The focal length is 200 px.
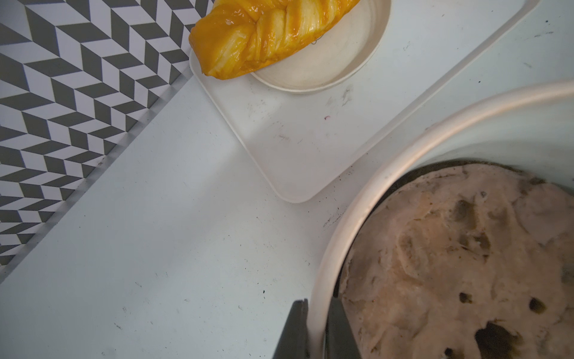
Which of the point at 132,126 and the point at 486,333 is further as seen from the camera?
the point at 132,126

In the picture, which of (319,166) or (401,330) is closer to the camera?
(401,330)

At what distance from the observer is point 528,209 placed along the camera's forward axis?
0.107m

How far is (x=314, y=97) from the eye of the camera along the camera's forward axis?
24.3cm

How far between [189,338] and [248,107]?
28.5cm

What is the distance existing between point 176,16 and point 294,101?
186mm

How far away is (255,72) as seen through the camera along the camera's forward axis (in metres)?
0.241

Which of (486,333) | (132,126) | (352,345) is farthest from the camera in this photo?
(132,126)

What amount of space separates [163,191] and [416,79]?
0.348 meters

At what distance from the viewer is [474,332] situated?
0.103 m

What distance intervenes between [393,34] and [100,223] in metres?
0.464

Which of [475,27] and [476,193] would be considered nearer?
[476,193]

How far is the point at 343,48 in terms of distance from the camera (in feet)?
0.795

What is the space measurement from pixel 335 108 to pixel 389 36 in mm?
101

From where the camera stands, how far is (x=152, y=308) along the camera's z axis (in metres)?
0.266

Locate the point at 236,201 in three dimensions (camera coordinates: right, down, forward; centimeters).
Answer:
(-8.1, 1.5, 25.4)

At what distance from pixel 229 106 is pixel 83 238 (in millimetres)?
289

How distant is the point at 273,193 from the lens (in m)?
0.246

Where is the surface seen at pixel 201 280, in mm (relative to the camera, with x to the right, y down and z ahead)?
(-126, 108, 254)

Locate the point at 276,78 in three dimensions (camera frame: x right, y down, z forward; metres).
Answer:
(-0.029, -0.128, 0.247)

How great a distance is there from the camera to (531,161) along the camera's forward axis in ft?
0.350

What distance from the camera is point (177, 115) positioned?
0.288m

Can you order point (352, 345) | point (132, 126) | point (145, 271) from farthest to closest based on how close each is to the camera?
point (132, 126)
point (145, 271)
point (352, 345)
